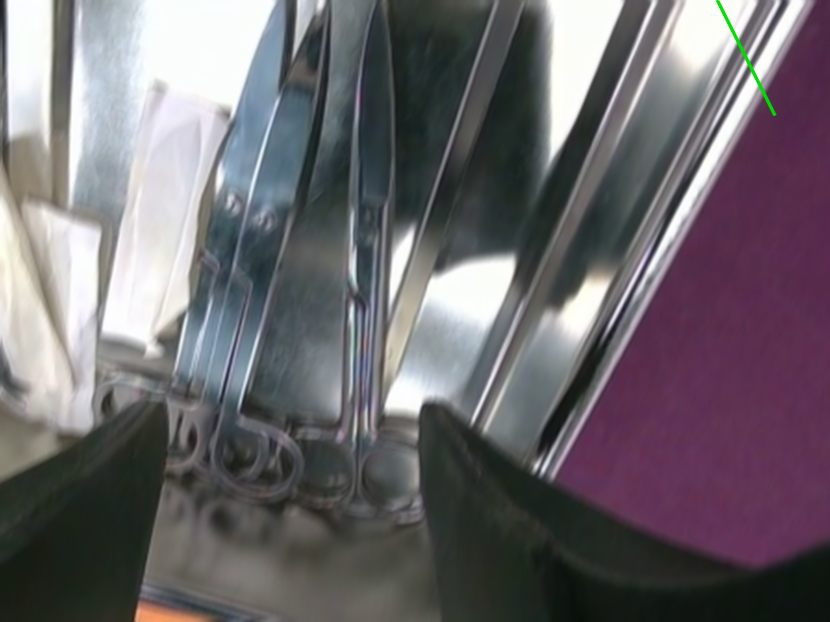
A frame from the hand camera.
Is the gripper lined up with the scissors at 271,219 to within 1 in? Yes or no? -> yes
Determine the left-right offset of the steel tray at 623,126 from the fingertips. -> right by 2.7 in
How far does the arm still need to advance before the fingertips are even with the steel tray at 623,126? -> 1.7 in
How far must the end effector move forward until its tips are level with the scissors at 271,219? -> 1.8 in
